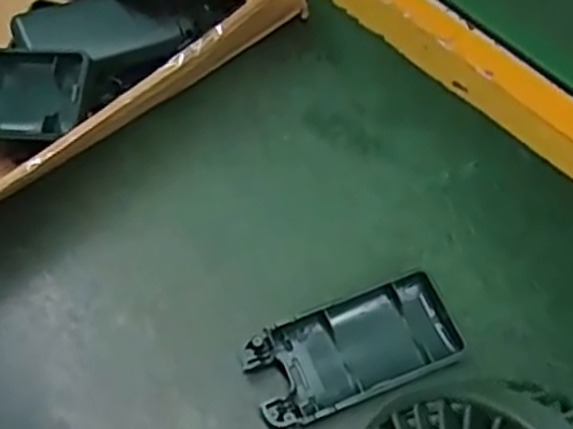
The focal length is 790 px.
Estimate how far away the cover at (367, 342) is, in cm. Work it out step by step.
Opposite edges: (260, 410), (457, 329)
True span: about 9.5 cm
Apparent span = sqrt((457 - 260)^2 + (410 - 329)^2) = 213 px
Distance = focal length * true span / apparent span = 790 * 9.5 / 213 = 35.2 cm
